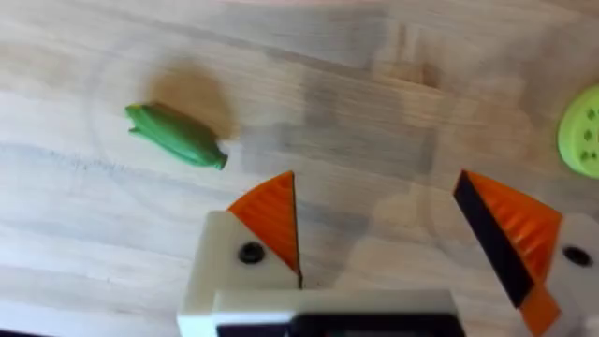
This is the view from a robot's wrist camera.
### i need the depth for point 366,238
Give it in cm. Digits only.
35.8

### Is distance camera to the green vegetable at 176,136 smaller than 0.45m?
Yes.

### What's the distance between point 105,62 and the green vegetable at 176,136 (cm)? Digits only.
9.4

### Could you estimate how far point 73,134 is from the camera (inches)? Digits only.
12.3

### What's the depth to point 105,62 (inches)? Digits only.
11.7

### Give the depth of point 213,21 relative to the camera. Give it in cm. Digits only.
29.3

